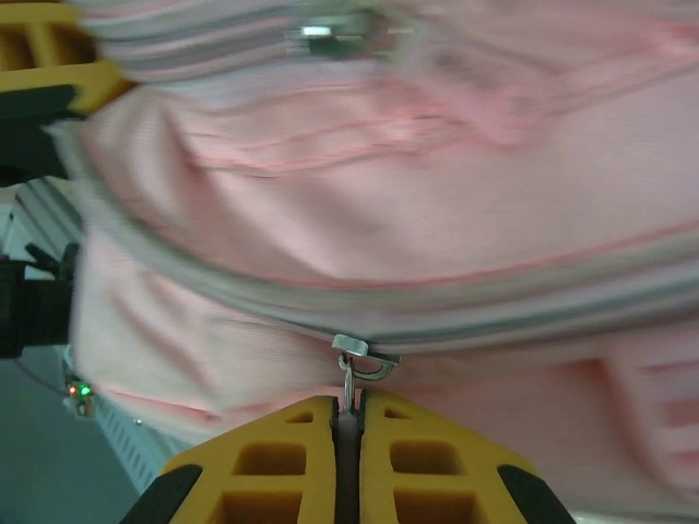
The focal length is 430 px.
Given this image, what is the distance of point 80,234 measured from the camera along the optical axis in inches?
19.00

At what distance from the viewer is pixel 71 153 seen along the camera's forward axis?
88 mm

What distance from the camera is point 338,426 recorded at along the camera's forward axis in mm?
76

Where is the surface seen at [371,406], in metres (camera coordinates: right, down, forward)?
(0.004, 0.028, 0.083)

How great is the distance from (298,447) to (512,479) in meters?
0.03

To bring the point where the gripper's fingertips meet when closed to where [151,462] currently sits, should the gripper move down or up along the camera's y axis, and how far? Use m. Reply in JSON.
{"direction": "down", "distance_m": 0.138}

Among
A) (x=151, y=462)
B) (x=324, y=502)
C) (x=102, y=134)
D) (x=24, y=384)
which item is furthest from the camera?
(x=24, y=384)

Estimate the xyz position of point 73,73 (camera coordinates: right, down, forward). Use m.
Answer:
(-0.060, -0.041, 0.091)

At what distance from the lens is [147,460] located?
0.37m

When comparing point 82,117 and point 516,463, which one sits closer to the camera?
point 516,463

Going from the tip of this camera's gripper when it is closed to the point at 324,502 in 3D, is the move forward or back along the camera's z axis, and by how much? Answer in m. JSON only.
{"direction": "back", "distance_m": 0.039}

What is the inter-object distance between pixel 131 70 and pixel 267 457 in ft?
0.28

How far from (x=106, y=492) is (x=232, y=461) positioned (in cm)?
43.9

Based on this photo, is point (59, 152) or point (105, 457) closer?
point (59, 152)

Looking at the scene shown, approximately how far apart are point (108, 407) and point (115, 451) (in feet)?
0.13

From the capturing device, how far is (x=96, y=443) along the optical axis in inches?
16.39

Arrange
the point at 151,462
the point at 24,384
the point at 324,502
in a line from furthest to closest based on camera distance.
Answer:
the point at 24,384 > the point at 151,462 > the point at 324,502

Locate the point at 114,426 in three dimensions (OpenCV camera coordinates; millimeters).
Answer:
(-225, 157, 401)

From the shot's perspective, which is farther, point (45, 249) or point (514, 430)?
point (45, 249)

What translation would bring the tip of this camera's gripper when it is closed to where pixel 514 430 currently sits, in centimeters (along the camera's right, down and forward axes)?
(3.9, 0.6, 1.1)

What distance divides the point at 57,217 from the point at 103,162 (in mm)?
534

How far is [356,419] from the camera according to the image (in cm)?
7.9

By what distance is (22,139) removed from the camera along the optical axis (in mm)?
91

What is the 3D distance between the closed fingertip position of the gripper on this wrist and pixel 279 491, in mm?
37

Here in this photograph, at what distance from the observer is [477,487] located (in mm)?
58

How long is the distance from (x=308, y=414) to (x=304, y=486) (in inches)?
0.90

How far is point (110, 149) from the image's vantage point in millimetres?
92
